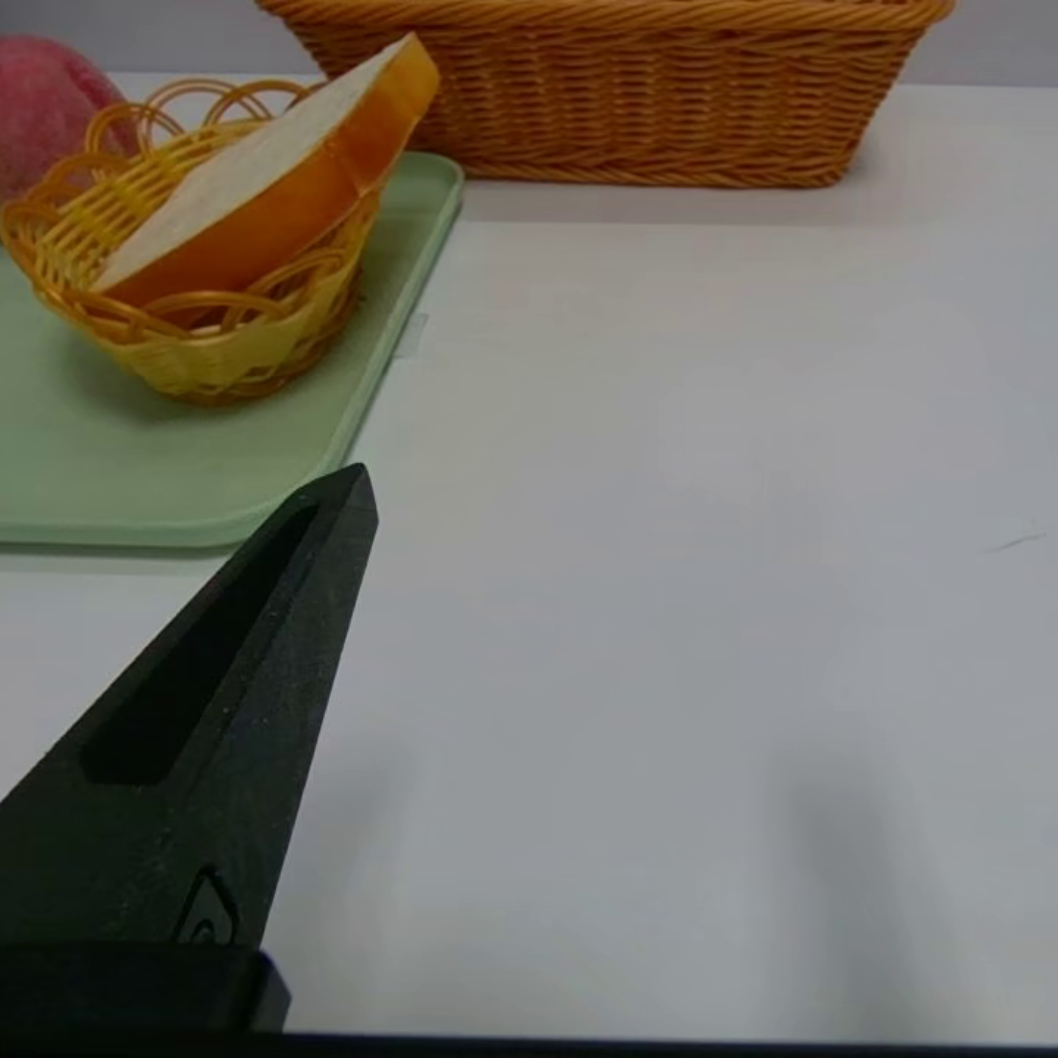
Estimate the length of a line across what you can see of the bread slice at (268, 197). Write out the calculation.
Physical size ~ 12.3 cm
Edge pixels: (113, 298), (435, 89)
Size in the image = sqrt((435 - 113)**2 + (298 - 89)**2) = 384 px
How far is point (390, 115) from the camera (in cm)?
29.8
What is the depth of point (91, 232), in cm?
31.1
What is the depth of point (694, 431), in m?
0.30
